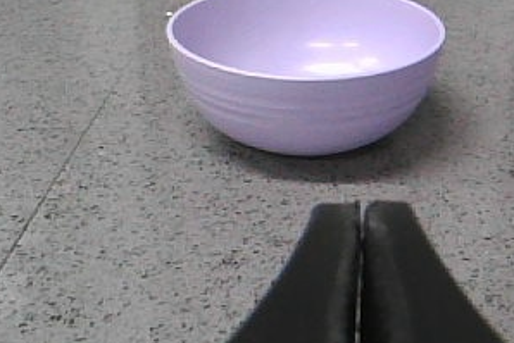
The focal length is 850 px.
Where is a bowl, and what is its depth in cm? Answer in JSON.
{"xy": [290, 40], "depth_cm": 46.9}
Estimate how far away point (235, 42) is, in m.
0.455
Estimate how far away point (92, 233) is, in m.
0.347
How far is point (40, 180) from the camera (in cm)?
38.4
